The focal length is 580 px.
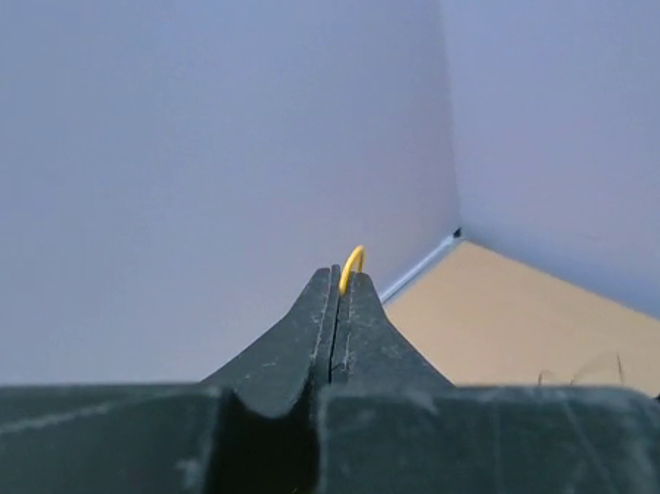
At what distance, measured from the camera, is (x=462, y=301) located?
0.94 m

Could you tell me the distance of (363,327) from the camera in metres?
0.10

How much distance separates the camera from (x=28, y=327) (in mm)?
604

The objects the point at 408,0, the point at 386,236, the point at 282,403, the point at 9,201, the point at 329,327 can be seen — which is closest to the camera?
the point at 282,403

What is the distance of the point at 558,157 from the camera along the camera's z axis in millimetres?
829

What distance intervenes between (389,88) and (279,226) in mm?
257

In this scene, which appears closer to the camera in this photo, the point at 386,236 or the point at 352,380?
the point at 352,380

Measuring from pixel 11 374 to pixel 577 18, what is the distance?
0.77m

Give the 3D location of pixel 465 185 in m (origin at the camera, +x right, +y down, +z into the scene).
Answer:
(0.244, -0.110, 1.011)

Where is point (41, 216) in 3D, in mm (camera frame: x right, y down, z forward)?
(-277, -30, 568)

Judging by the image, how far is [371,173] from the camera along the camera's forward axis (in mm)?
866

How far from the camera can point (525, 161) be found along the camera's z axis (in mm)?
880

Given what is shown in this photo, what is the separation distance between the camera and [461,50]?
853 millimetres

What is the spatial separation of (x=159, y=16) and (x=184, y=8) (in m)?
0.03

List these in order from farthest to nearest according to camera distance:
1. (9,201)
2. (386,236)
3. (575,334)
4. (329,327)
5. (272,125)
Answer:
(386,236), (575,334), (272,125), (9,201), (329,327)

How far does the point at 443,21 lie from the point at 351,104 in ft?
0.70

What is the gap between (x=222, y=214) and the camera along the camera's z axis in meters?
0.71

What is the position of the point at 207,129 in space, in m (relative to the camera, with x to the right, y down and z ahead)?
(-0.137, -0.132, 0.650)

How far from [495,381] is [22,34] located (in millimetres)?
690

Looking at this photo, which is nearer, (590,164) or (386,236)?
(590,164)

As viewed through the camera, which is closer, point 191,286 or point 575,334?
point 191,286

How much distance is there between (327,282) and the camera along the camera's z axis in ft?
0.43

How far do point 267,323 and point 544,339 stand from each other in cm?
40.8
